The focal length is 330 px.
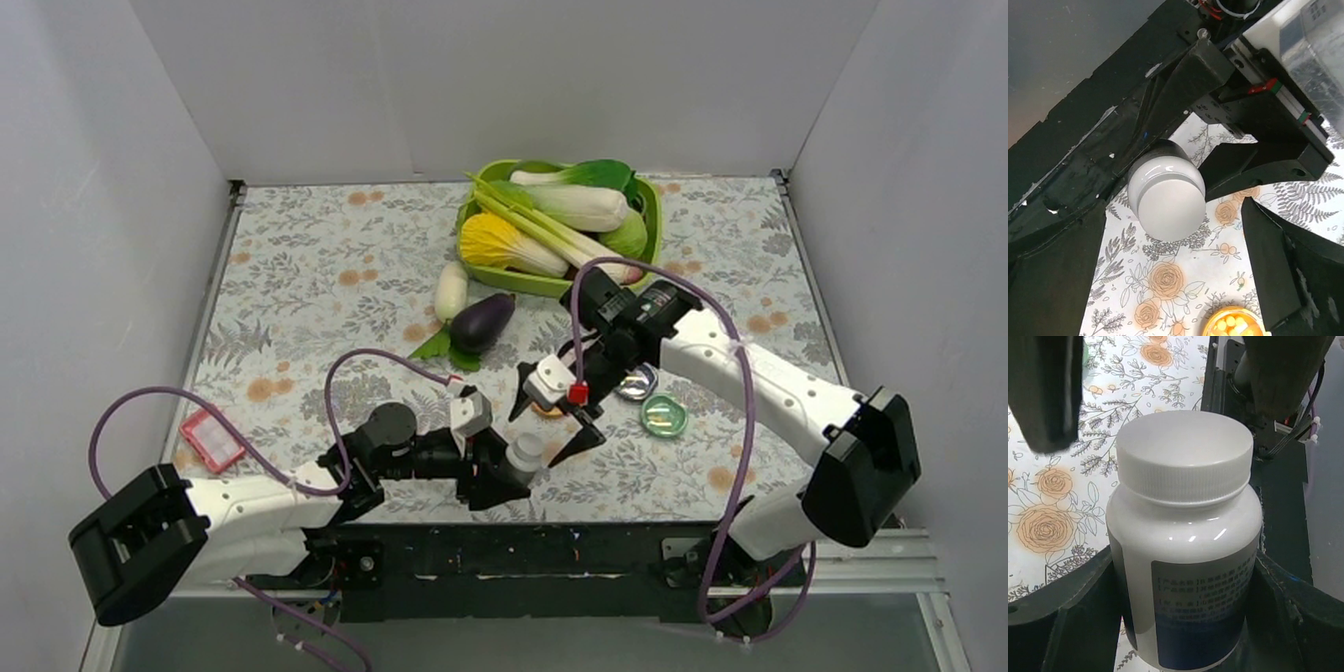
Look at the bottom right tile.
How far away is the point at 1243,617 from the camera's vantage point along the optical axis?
0.121 meters

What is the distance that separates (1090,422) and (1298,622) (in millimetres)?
287

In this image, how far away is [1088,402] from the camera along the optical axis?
32.5 centimetres

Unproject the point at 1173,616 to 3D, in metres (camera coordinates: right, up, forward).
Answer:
(-0.001, -0.035, 0.101)

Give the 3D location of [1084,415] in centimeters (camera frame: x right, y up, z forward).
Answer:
(-8.7, 8.4, 31.6)

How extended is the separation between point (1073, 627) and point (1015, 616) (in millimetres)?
16

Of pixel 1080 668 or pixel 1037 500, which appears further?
pixel 1037 500

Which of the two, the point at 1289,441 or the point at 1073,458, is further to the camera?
the point at 1289,441

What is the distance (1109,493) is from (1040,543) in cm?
6.9

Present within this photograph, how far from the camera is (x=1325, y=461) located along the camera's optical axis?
1.339ft

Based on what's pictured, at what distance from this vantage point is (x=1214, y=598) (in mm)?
99

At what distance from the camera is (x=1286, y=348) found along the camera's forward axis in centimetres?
9.9

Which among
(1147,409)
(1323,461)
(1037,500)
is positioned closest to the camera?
(1037,500)

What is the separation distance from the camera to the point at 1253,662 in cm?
24.9

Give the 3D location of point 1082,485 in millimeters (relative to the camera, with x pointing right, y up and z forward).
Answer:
(-78, 16, 277)

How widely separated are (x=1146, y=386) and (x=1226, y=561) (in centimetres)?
31.2

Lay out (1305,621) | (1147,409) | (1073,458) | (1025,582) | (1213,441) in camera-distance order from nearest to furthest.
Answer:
1. (1305,621)
2. (1213,441)
3. (1025,582)
4. (1073,458)
5. (1147,409)

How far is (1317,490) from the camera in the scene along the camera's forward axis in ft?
1.232

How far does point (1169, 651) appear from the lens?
112 mm

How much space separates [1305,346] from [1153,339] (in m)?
0.362

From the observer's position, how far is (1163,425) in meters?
0.097

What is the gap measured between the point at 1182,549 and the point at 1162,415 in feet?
0.143

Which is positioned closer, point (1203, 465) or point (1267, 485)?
point (1203, 465)
